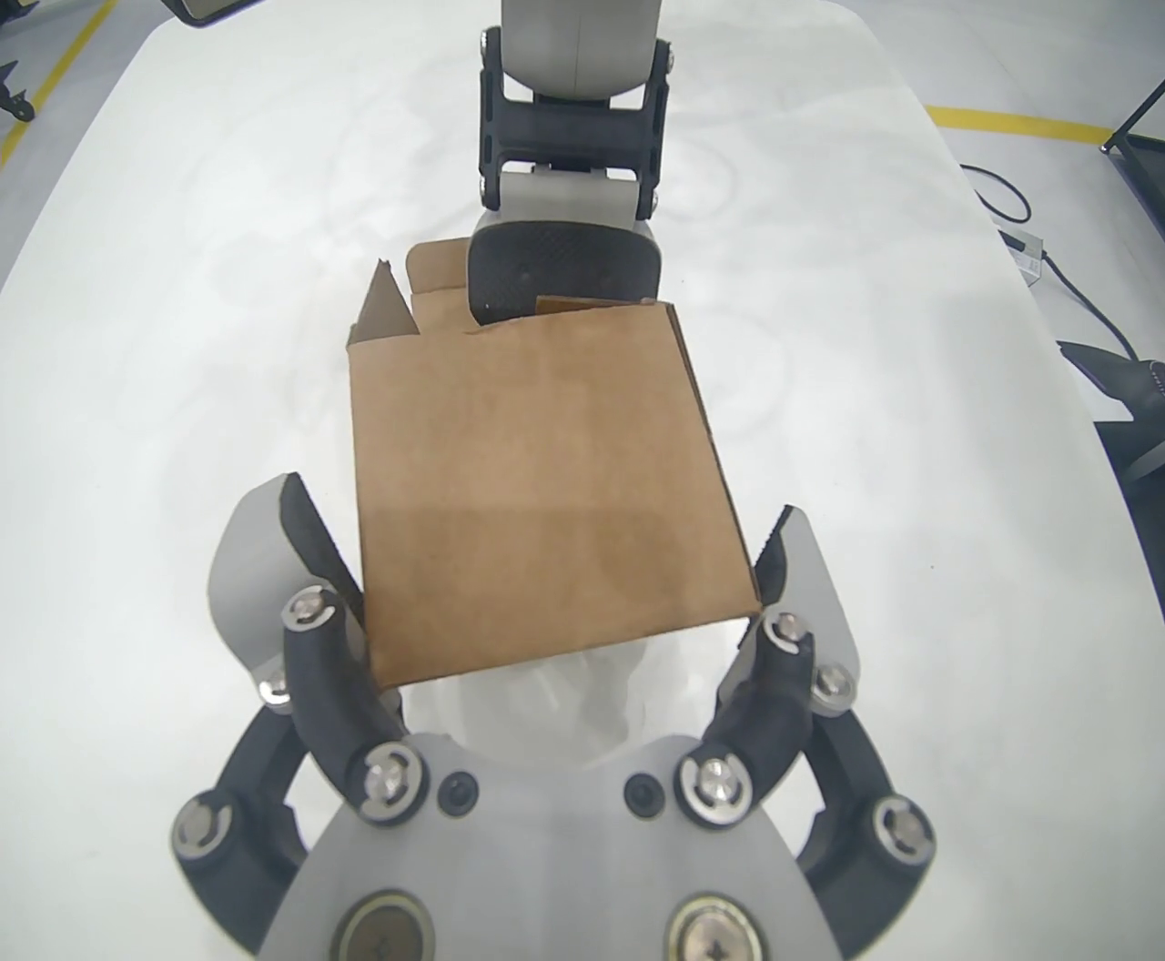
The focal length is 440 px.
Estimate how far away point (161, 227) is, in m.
0.231
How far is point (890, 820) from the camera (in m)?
0.061
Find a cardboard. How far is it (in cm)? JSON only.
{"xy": [543, 501], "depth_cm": 9.5}
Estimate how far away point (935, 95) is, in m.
1.179
